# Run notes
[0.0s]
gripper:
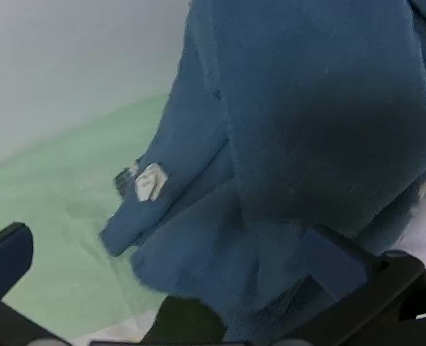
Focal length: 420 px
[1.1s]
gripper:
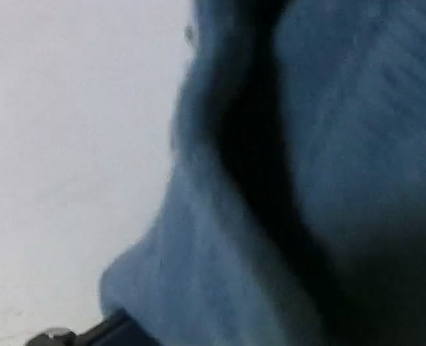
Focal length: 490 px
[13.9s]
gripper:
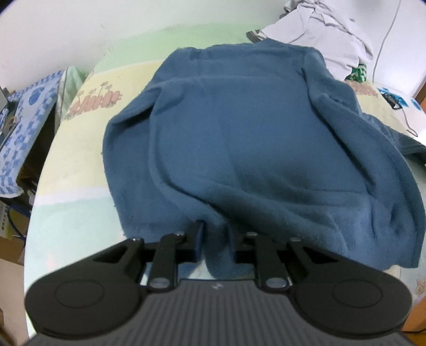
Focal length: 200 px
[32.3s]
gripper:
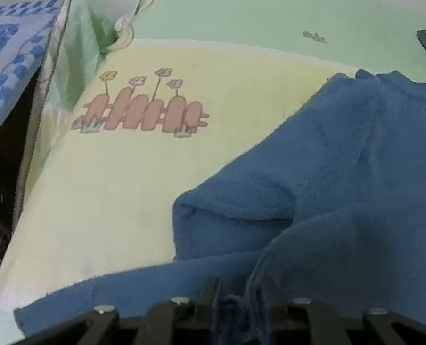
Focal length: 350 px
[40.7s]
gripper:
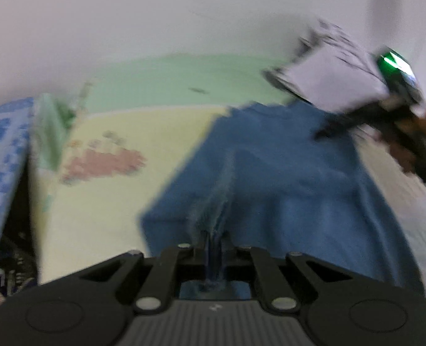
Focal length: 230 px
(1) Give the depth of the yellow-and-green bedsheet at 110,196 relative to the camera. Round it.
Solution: 28 cm
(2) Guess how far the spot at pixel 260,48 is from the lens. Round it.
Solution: 59 cm
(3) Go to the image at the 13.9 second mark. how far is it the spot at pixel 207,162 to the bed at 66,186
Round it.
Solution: 21 cm
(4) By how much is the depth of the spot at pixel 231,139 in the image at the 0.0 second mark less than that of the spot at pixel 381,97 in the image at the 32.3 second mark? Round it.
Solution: 9 cm
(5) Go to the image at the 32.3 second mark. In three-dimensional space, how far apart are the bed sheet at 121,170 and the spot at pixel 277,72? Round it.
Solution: 21 cm
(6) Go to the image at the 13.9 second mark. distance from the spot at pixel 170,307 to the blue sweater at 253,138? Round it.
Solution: 24 cm
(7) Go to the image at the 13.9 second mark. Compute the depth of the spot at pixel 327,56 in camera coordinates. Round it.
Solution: 36 cm
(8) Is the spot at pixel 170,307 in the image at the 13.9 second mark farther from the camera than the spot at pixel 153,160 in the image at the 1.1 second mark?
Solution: No
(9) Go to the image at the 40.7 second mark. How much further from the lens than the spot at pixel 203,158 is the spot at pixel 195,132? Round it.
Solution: 6 cm
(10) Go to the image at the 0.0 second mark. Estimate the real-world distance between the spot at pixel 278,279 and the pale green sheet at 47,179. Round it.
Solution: 27 cm
